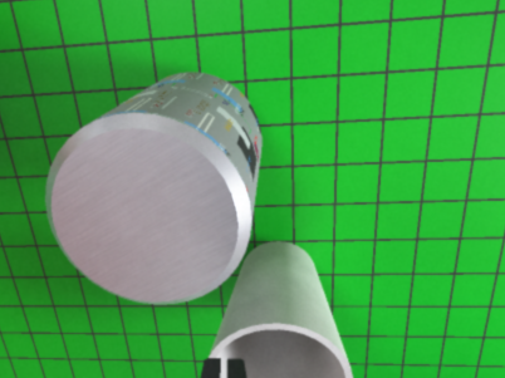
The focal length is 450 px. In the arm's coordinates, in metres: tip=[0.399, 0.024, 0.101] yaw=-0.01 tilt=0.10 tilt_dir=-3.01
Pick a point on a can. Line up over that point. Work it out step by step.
Can: pixel (160, 190)
Spot straight below the gripper: (250, 196)
Error right in the picture ≈ -0.025 m
Error up in the picture ≈ 0.046 m
Picture right, in the arm's axes = (cos(yaw), sin(yaw)) = (cos(-0.01), sin(-0.01)) = (1.000, -0.010)
Picture up, in the arm's axes = (-sin(yaw), cos(yaw)) = (0.010, 1.000)
Move = error right × picture right + error up × picture up = -0.025 × (1.000, -0.010) + 0.046 × (0.010, 1.000) = (-0.025, 0.046) m
Target = tip + move = (0.399, 0.024) + (-0.025, 0.046) = (0.374, 0.070) m
Distance to move = √((-0.025)² + 0.046²) = 0.052 m
Lined up before the move (within 0.02 m)? 0.052 ≥ 0.02, so no
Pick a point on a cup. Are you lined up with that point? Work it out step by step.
Cup: pixel (278, 358)
Spot straight below the gripper: (250, 196)
Error right in the picture ≈ 0.022 m
Error up in the picture ≈ -0.076 m
Picture right, in the arm's axes = (cos(yaw), sin(yaw)) = (cos(-0.01), sin(-0.01)) = (1.000, -0.010)
Picture up, in the arm's axes = (-sin(yaw), cos(yaw)) = (0.010, 1.000)
Move = error right × picture right + error up × picture up = 0.022 × (1.000, -0.010) + (-0.076) × (0.010, 1.000) = (0.021, -0.076) m
Target = tip + move = (0.399, 0.024) + (0.021, -0.076) = (0.420, -0.052) m
Distance to move = √(0.021² + (-0.076)²) = 0.079 m
Lined up (within 0.02 m)? 0.079 ≥ 0.02, so no
